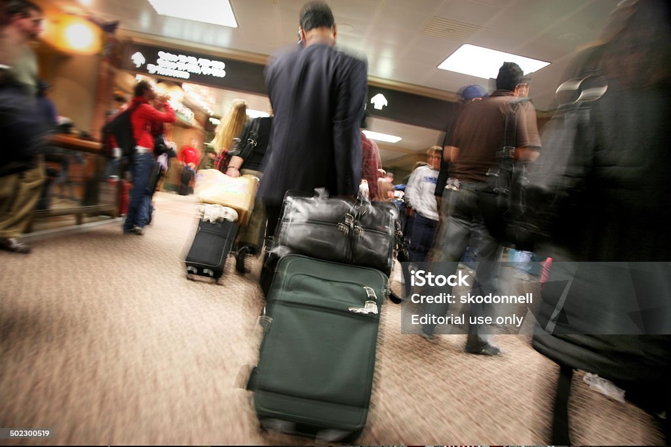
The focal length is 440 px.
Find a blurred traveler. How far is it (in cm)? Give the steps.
Position in the image: (472, 183)
Edge pixels: (466, 350), (504, 62)
Apparent span = sqrt((504 - 466)**2 + (350 - 62)**2) = 290 px
Physical span ~ 180.3 cm
Distance from the camera = focal length * physical span / apparent span = 440 * 180.3 / 290 = 273.6 cm
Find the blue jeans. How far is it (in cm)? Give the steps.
Position in the image: (454, 251)
Edge pixels: (462, 183), (473, 351)
Apparent span = sqrt((473 - 462)**2 + (351 - 183)**2) = 168 px
Physical span ~ 105.7 cm
Distance from the camera = focal length * physical span / apparent span = 440 * 105.7 / 168 = 276.8 cm
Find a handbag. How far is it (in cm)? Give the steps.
Position in the image: (339, 230)
Edge pixels: (280, 219), (397, 239)
Apparent span = sqrt((397 - 280)**2 + (239 - 219)**2) = 119 px
Physical span ~ 44.6 cm
Distance from the camera = focal length * physical span / apparent span = 440 * 44.6 / 119 = 164.9 cm
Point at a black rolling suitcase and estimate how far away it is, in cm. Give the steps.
Position in the image: (318, 347)
Edge pixels: (305, 435), (331, 262)
Apparent span = sqrt((331 - 305)**2 + (435 - 262)**2) = 175 px
Physical span ~ 60.4 cm
Distance from the camera = focal length * physical span / apparent span = 440 * 60.4 / 175 = 151.9 cm
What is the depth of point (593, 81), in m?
1.40
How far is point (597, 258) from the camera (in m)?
1.38
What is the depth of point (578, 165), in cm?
139.4
